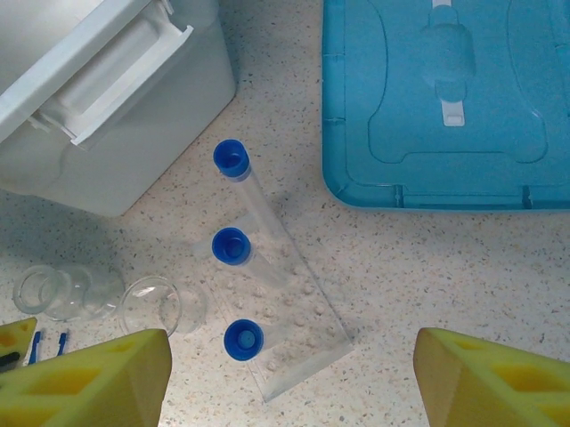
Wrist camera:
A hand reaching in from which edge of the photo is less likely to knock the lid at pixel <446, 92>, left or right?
Left
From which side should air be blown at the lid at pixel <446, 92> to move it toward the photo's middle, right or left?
Right
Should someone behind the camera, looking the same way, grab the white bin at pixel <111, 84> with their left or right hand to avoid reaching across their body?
Left
